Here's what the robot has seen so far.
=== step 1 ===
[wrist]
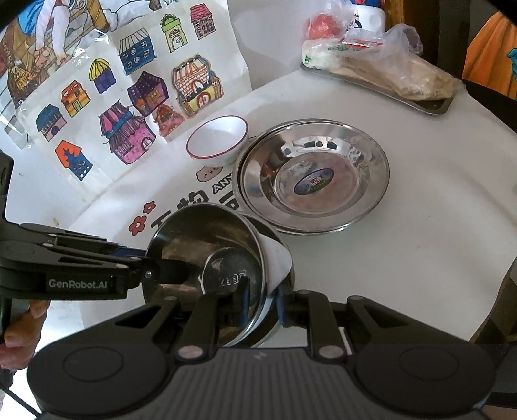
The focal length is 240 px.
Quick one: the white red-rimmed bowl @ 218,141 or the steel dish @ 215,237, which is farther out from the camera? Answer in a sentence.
As for the steel dish @ 215,237 and the white red-rimmed bowl @ 218,141, the farther away is the white red-rimmed bowl.

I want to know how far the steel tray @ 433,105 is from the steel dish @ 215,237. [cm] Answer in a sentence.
The estimated distance from the steel dish @ 215,237 to the steel tray @ 433,105 is 38.0 centimeters.

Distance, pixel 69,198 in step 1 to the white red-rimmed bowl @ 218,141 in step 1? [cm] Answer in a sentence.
A straight line from pixel 69,198 in step 1 to the white red-rimmed bowl @ 218,141 in step 1 would be 29.5 centimeters long.

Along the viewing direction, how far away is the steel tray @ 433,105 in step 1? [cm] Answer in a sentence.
Judging by eye, the steel tray @ 433,105 in step 1 is 27.3 centimeters from the camera.

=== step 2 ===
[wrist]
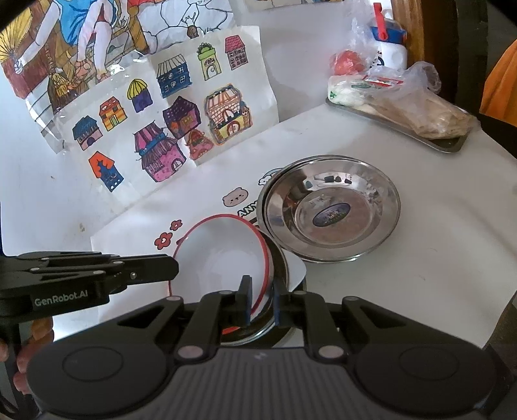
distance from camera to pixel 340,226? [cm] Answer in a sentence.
Seen from the camera, pixel 340,226 lies at a depth of 26.9 centimeters.

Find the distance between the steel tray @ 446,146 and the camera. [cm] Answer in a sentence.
The steel tray @ 446,146 lies at roughly 29.1 centimeters from the camera.

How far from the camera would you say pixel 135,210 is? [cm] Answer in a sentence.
Judging by eye, pixel 135,210 is 40.8 centimeters from the camera.

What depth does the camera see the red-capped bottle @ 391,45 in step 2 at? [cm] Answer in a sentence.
The red-capped bottle @ 391,45 in step 2 has a depth from the camera of 34.1 centimeters.

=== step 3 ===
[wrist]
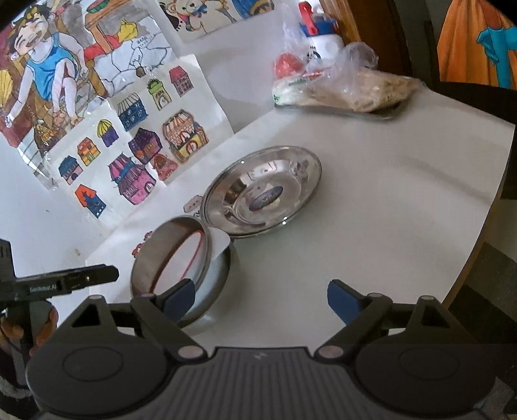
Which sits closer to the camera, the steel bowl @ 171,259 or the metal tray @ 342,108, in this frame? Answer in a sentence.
For the steel bowl @ 171,259 versus the metal tray @ 342,108, closer to the camera is the steel bowl.

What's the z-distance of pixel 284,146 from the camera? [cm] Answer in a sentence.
Judging by eye, pixel 284,146 is 33.6 centimeters from the camera.

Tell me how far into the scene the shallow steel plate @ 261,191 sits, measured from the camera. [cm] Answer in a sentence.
The estimated depth of the shallow steel plate @ 261,191 from the camera is 32.8 centimeters.

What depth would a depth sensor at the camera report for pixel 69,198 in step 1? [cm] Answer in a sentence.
Pixel 69,198 in step 1 sits 32.8 centimeters from the camera.

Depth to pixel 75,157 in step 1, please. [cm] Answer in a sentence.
Pixel 75,157 in step 1 has a depth from the camera of 29.6 centimeters.

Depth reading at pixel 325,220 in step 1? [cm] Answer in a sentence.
In camera coordinates, pixel 325,220 in step 1 has a depth of 21.4 centimeters.

